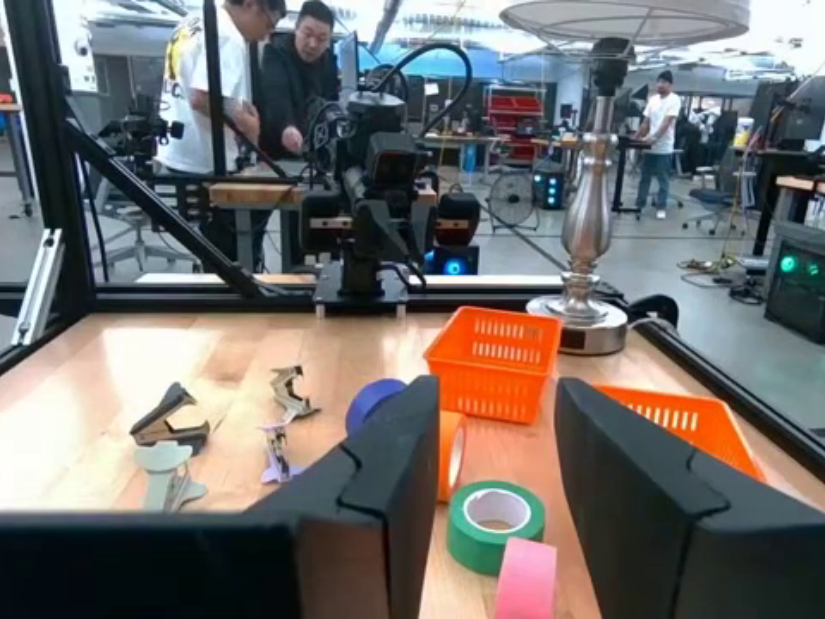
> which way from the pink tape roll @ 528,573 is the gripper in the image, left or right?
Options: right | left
left
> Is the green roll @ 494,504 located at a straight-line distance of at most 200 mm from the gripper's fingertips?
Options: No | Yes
No
